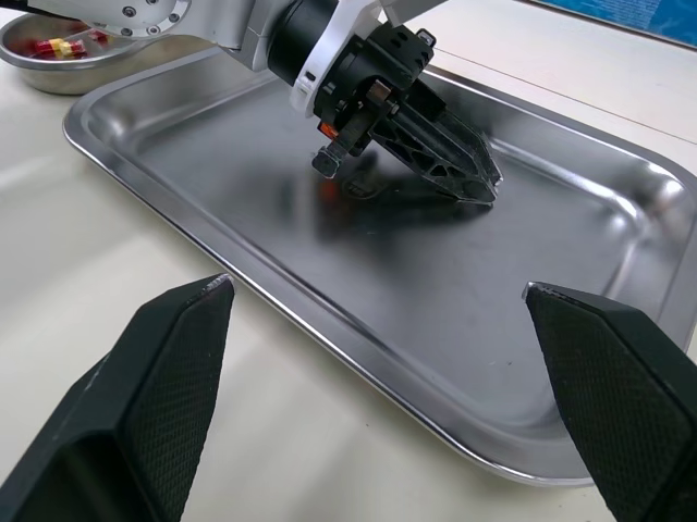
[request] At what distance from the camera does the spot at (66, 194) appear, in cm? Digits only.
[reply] 21.8
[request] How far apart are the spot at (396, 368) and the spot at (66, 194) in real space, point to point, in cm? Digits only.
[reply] 19.5
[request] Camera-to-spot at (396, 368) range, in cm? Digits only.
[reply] 13.5
